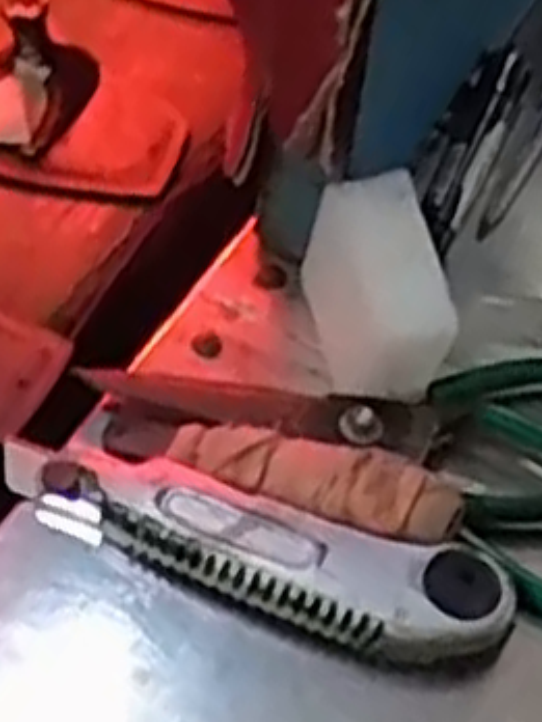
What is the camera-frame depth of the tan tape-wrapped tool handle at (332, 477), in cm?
45.3
